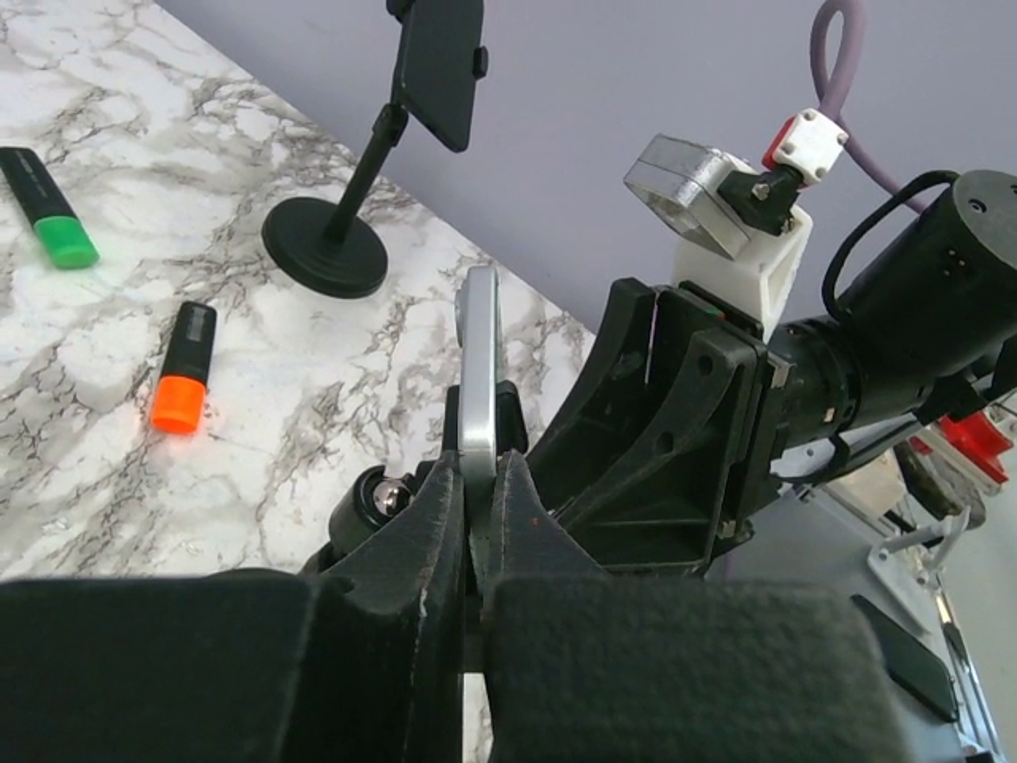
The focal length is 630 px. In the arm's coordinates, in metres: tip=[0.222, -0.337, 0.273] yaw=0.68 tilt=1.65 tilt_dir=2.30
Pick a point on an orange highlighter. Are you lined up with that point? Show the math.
Orange highlighter: pixel (178, 404)
Spot straight below the gripper: (223, 747)
Error right in the picture ≈ -0.088 m
Error up in the picture ≈ 0.171 m
Picture right, in the arm's axes = (cos(yaw), sin(yaw)) = (cos(0.68), sin(0.68)) = (0.778, 0.629)
Picture up, in the arm's axes = (-sin(yaw), cos(yaw)) = (-0.629, 0.778)
Move = error right × picture right + error up × picture up = -0.088 × (0.778, 0.629) + 0.171 × (-0.629, 0.778) = (-0.176, 0.078) m
Goal = tip + move = (0.222, -0.337) + (-0.176, 0.078) = (0.046, -0.259) m
Distance to move = √((-0.176)² + 0.078²) = 0.193 m
Lined up (within 0.02 m)? 0.193 ≥ 0.02, so no
